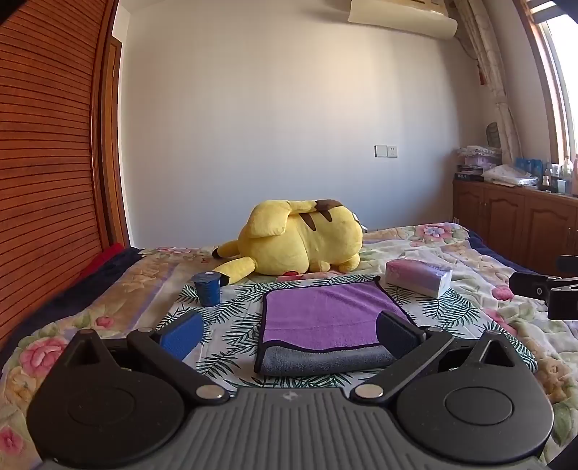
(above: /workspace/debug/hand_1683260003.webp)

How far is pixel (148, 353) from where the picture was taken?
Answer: Around 0.074 m.
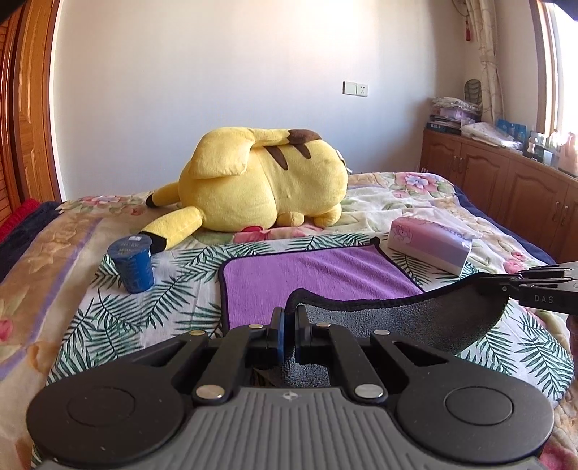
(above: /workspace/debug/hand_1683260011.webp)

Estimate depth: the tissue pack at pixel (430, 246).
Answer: It's 0.424 m away.
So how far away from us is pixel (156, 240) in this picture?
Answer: Somewhere near 0.427 m.
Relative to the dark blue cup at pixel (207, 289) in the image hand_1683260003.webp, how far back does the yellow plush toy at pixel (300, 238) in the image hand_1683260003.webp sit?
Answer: I'd say 0.222 m.
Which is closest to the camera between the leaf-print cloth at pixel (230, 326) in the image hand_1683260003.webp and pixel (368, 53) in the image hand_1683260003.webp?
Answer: It looks like the leaf-print cloth at pixel (230, 326) in the image hand_1683260003.webp is nearer.
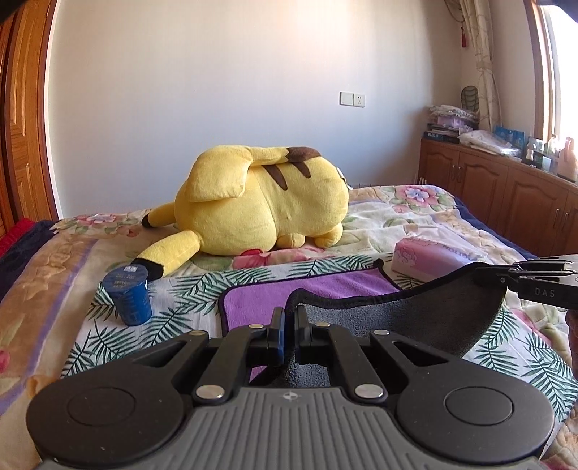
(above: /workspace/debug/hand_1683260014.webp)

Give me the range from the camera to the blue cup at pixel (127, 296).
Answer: Its depth is about 0.289 m.
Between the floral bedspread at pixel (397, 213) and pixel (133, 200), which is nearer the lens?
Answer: The floral bedspread at pixel (397, 213) is the nearer one.
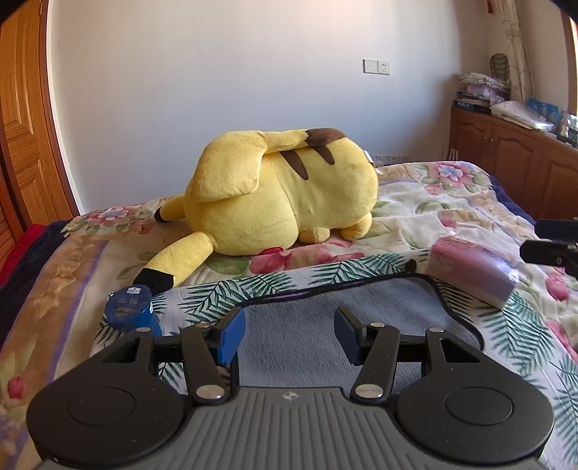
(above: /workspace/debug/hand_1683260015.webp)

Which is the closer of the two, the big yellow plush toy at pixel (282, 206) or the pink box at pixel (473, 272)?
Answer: That's the pink box.
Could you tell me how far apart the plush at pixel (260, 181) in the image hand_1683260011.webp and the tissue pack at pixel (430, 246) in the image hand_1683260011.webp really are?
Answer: 0.352 m or so.
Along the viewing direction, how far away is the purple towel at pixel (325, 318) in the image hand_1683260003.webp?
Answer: Depth: 0.501 m.
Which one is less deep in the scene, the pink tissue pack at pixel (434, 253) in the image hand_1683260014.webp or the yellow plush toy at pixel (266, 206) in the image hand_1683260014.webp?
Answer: That would be the pink tissue pack.
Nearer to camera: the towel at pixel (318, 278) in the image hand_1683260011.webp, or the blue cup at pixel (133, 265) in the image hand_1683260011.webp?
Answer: The blue cup, by the look of it.
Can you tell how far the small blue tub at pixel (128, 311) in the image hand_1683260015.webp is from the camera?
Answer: 0.272 m from the camera.
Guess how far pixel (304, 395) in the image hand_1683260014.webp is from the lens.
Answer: It's about 0.059 m away.
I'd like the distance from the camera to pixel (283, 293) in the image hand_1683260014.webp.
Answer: It's roughly 0.396 m from the lens.
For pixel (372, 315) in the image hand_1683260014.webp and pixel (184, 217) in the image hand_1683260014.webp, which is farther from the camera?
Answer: Pixel (184, 217) in the image hand_1683260014.webp lies farther out.
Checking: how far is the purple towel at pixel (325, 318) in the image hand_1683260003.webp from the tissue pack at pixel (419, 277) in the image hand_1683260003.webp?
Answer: approx 0.247 m
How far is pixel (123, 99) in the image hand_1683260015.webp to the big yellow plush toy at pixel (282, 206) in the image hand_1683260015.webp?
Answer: Looks like 1.309 m.
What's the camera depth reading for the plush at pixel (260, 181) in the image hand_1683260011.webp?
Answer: 0.535 m from the camera.
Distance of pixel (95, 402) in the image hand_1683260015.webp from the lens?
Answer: About 0.045 m.
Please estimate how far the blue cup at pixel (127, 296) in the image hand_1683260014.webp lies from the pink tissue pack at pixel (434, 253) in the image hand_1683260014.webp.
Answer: approx 0.465 m
